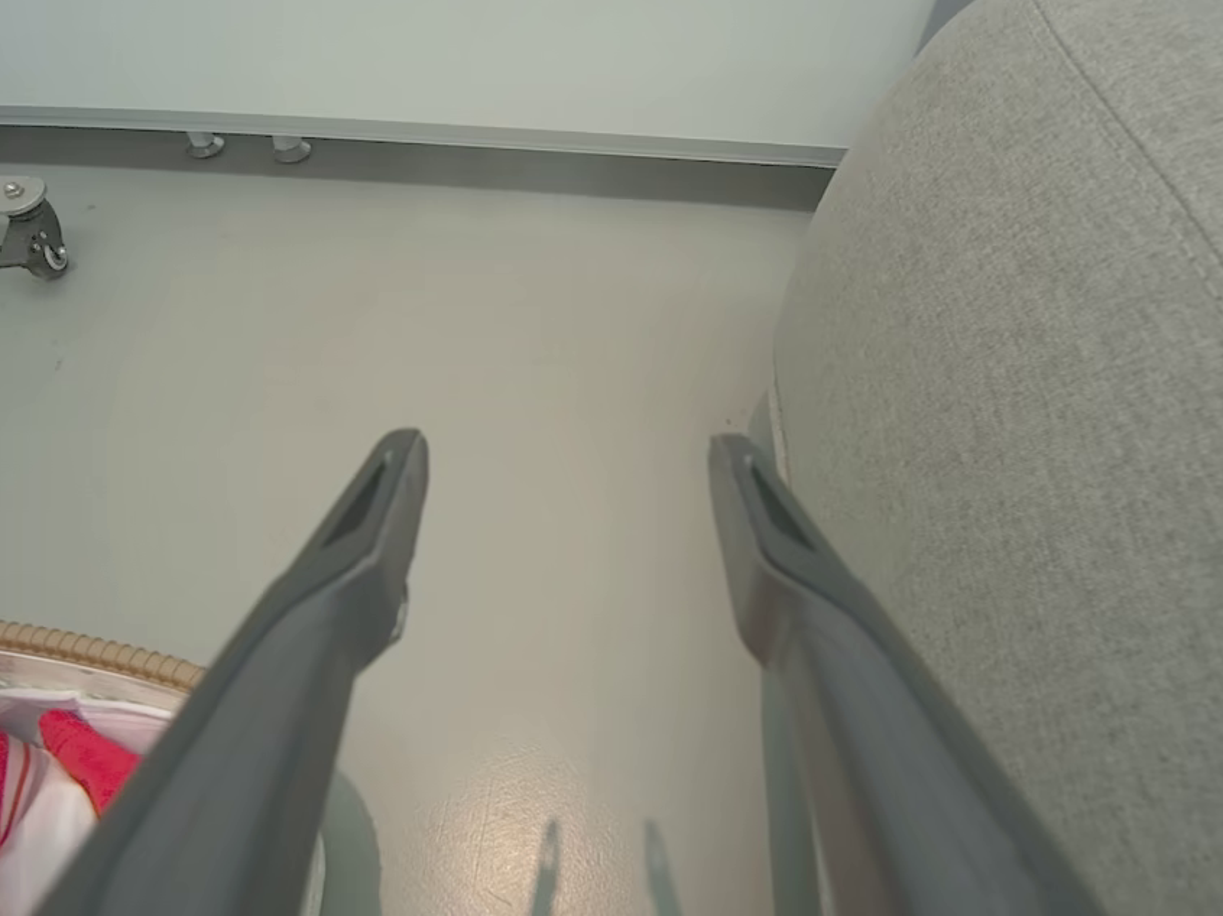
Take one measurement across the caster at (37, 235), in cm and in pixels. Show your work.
Real span ≈ 6.5 cm
Edges: (29, 272), (46, 203)
Span in the image = sqrt((46 - 29)^2 + (272 - 203)^2) = 71 px
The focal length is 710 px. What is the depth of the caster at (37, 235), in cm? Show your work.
Distance from the camera = focal length * real span / span in the image = 710 * 6.5 / 71 = 65.0 cm
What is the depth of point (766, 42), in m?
0.56
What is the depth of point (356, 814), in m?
0.40
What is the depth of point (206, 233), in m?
0.70
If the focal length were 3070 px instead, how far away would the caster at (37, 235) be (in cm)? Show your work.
Distance from the camera = focal length * real span / span in the image = 3070 * 6.5 / 71 = 281.1 cm
